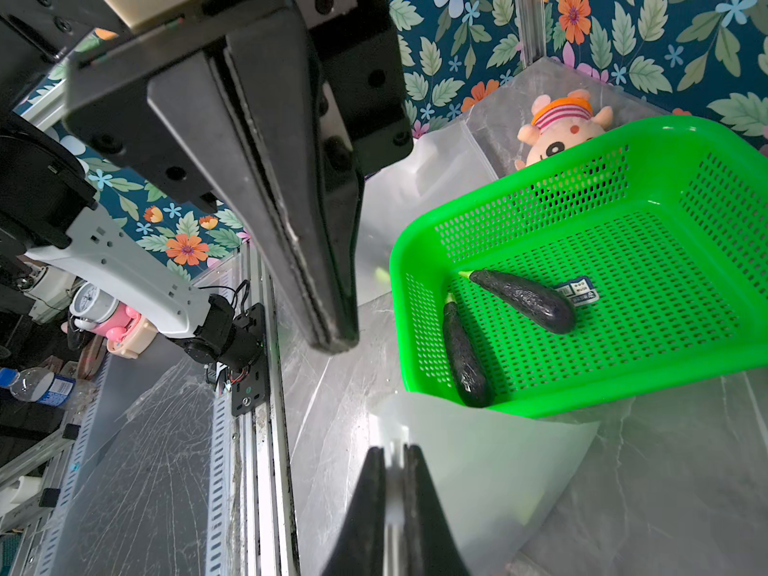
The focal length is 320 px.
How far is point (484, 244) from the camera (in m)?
0.473
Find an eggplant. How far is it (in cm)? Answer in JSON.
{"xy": [531, 298], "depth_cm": 39.0}
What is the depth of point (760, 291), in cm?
31.2
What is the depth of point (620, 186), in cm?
42.1
